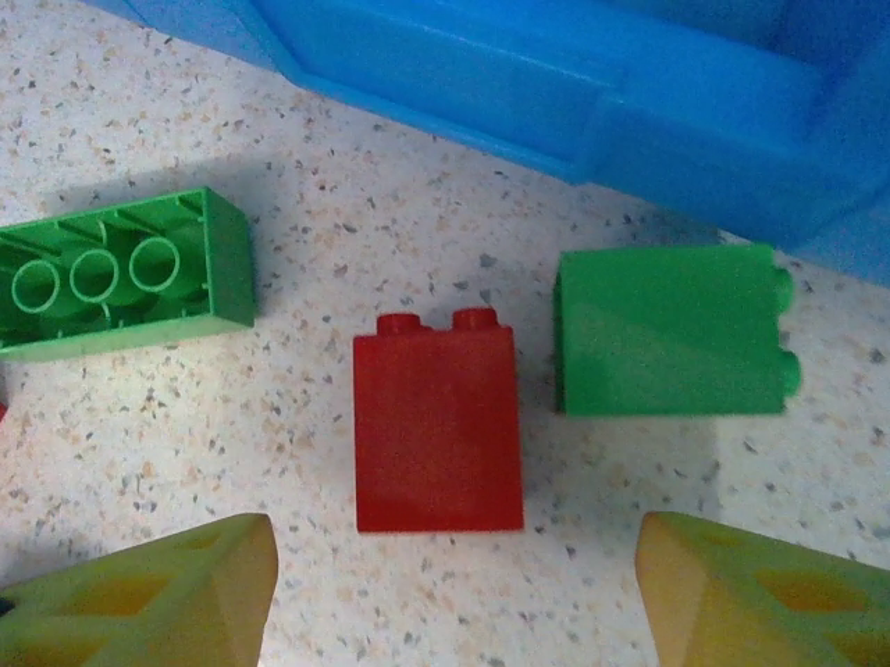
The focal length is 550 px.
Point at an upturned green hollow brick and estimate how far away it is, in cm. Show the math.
Location: (127, 271)
Opposite edges: (108, 208), (134, 347)
Size in the image = sqrt((134 - 108)^2 + (347 - 208)^2) = 141 px
Actual size ≈ 3.4 cm
Depth = focal length * actual size / size in the image = 550 * 3.4 / 141 = 13.3 cm
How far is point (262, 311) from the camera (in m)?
0.145
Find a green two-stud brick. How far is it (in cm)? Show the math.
Location: (668, 332)
Opposite edges: (674, 246), (678, 414)
Size in the image = sqrt((678 - 674)^2 + (414 - 246)^2) = 168 px
Actual size ≈ 3.1 cm
Depth = focal length * actual size / size in the image = 550 * 3.1 / 168 = 10.1 cm
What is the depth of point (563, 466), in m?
0.129
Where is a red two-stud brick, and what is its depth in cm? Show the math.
Location: (438, 424)
Opposite edges: (435, 328), (440, 530)
Size in the image = sqrt((440 - 435)^2 + (530 - 328)^2) = 202 px
Actual size ≈ 3.8 cm
Depth = focal length * actual size / size in the image = 550 * 3.8 / 202 = 10.3 cm
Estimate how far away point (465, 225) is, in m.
0.140
